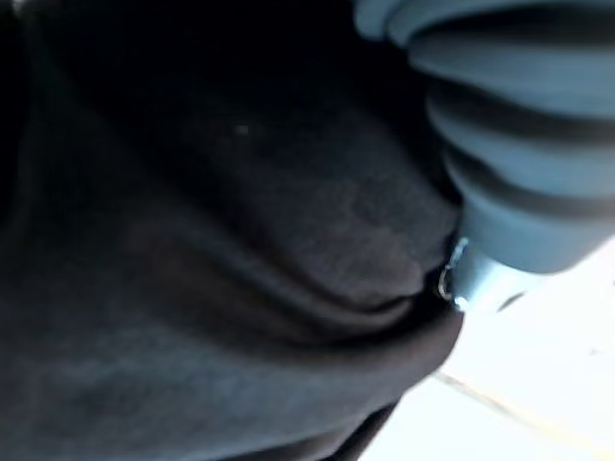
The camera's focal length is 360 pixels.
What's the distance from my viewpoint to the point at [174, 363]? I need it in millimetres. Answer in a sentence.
Measured from the camera, the point at [174, 363] is 70 mm away.
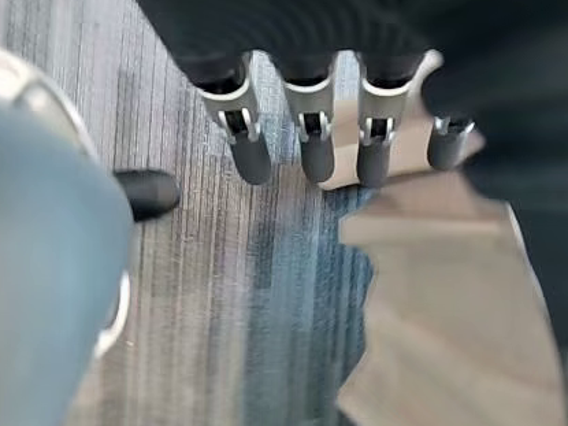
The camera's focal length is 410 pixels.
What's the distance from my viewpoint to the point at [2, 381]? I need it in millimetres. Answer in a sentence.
Measured from the camera, the point at [2, 381] is 155 mm away.
